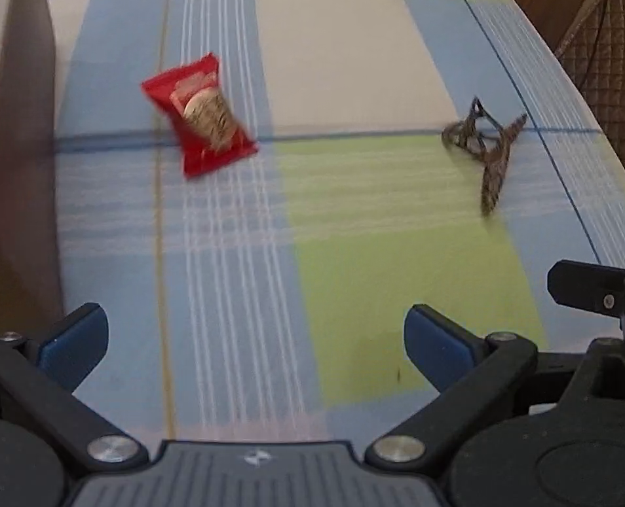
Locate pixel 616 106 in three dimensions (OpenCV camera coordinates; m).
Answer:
(0.564, -0.241, 0.733)

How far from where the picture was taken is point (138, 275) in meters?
0.250

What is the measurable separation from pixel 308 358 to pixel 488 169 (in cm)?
18.6

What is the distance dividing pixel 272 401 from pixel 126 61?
0.835 feet

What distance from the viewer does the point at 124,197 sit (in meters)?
0.269

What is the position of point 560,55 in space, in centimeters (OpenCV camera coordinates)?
(51.2, -37.4, 83.1)

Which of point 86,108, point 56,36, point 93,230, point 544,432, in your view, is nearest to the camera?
point 544,432

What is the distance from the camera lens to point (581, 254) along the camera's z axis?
0.315 meters

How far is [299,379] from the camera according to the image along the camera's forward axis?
0.792 ft

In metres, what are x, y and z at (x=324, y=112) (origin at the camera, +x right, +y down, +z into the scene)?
(0.009, -0.097, 0.326)

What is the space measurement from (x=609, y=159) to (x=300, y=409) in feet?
1.112

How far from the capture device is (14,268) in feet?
0.481

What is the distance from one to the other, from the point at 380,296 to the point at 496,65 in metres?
0.259

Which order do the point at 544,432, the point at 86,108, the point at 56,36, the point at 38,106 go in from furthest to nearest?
1. the point at 56,36
2. the point at 86,108
3. the point at 38,106
4. the point at 544,432

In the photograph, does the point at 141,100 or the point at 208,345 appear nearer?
the point at 208,345

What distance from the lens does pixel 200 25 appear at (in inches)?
13.59

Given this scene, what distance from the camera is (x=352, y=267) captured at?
277mm

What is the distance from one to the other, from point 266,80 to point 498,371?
293 millimetres

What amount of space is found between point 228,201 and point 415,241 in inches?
4.51

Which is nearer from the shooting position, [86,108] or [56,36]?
[86,108]

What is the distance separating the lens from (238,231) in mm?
274

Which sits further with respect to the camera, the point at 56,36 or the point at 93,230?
the point at 56,36

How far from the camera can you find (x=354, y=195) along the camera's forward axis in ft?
0.985
